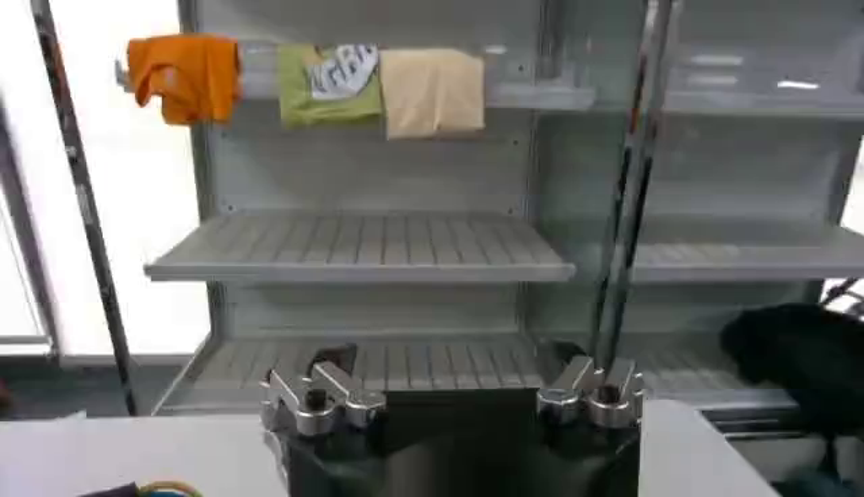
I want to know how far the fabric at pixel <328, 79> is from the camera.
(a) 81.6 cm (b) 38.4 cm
a
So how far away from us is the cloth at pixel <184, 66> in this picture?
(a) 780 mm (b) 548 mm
a
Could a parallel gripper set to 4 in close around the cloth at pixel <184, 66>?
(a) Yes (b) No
b
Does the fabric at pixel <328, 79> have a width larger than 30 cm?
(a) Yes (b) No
b
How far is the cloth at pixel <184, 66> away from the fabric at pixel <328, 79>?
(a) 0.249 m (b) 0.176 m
a
